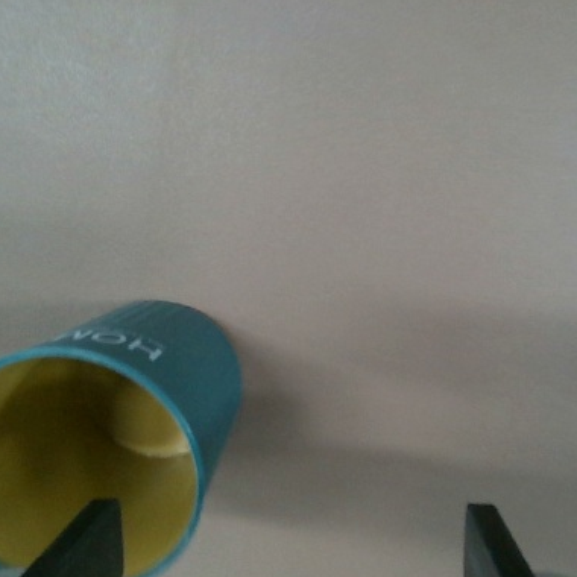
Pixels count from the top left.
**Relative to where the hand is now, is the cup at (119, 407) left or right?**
left

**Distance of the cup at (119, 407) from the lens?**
~269 mm

